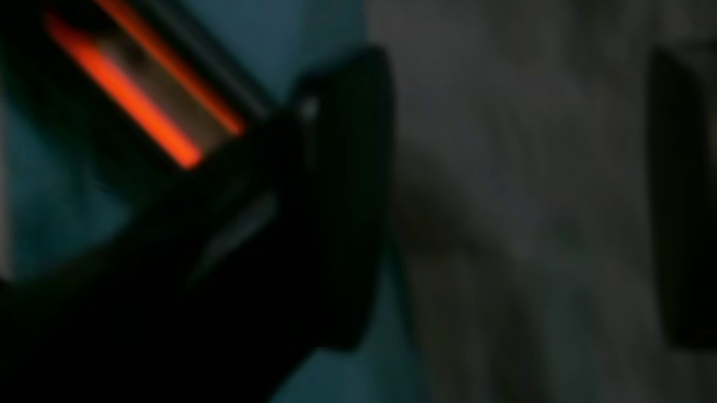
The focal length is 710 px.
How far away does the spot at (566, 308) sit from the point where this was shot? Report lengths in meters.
0.165 m
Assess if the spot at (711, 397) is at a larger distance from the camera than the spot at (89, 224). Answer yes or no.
no
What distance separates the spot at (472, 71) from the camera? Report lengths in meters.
0.169 m
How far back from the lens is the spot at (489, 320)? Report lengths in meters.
0.171 m
